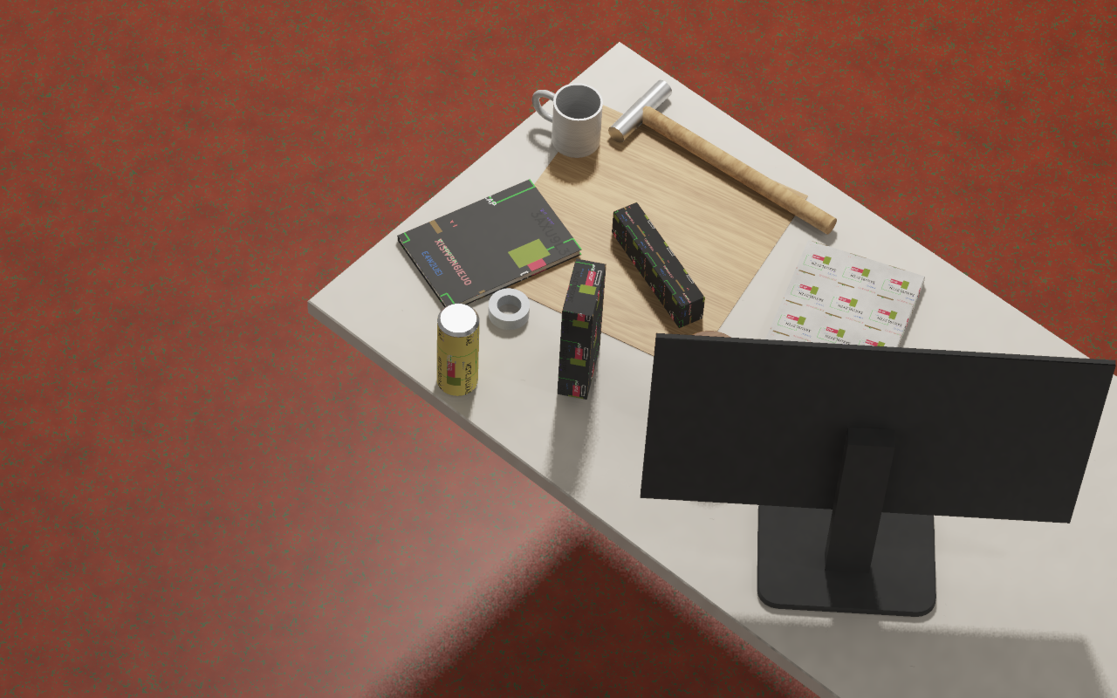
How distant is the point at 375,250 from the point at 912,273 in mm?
709

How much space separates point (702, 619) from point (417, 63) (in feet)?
3.855

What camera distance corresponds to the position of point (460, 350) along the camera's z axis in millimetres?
4045

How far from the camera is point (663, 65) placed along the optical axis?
5427mm

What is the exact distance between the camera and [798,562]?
13.068ft

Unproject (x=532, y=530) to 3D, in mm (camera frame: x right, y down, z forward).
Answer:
(-39, 273, 4857)

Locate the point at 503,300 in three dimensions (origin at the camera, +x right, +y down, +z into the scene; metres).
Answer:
(-0.071, -0.063, 4.213)

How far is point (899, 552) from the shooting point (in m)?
3.997

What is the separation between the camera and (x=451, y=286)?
4219mm

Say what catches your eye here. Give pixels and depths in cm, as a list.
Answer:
- box (581, 328): 401.5 cm

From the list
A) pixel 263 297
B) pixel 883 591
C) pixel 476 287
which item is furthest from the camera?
pixel 263 297

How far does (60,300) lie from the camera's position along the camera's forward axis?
5086 millimetres

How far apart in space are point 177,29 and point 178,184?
0.340 m

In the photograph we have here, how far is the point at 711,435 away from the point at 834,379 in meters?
0.183

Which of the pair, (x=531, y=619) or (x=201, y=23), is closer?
(x=531, y=619)

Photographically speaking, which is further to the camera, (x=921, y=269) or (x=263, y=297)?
(x=263, y=297)

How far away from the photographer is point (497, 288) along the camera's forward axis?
422.9 centimetres

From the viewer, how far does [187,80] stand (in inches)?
211.42
